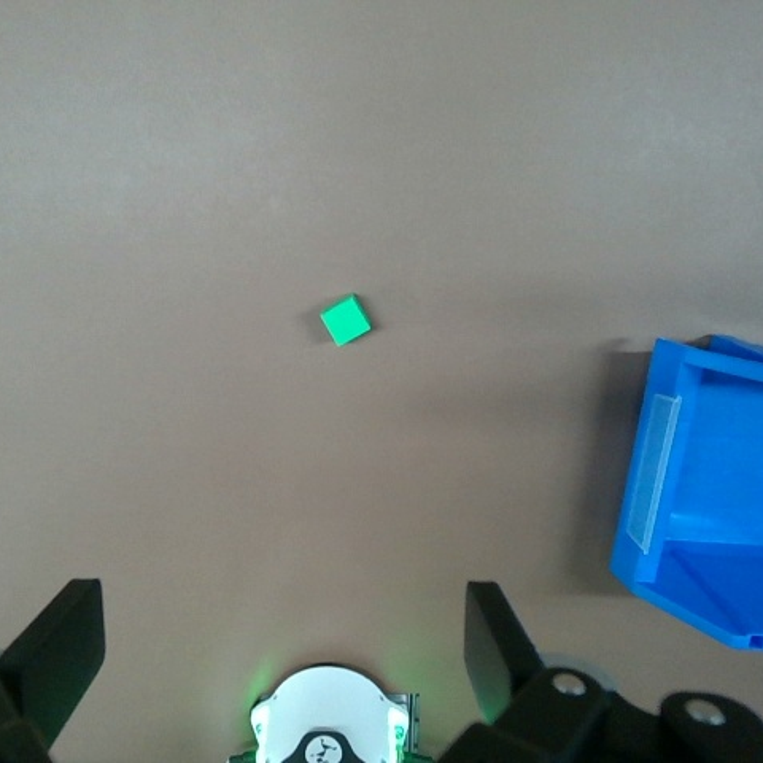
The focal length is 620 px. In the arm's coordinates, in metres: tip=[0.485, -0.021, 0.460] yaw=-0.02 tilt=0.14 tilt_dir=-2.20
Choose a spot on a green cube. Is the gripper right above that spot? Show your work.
Green cube: pixel (345, 321)
Spot straight below the gripper: (351, 357)
Gap right in the picture ≈ -0.004 m
Gap up in the picture ≈ 0.038 m
Picture right, in the arm's axes = (cos(yaw), sin(yaw)) = (cos(-0.02), sin(-0.02)) = (1.000, -0.020)
Picture up, in the arm's axes = (-sin(yaw), cos(yaw)) = (0.020, 1.000)
Move = gap right × picture right + gap up × picture up = -0.004 × (1.000, -0.020) + 0.038 × (0.020, 1.000) = (-0.003, 0.038) m
Goal = tip + move = (0.485, -0.021) + (-0.003, 0.038) = (0.482, 0.017) m
Distance to move = √((-0.003)² + 0.038²) = 0.038 m
Lined up (within 0.02 m)? 0.038 ≥ 0.02, so no
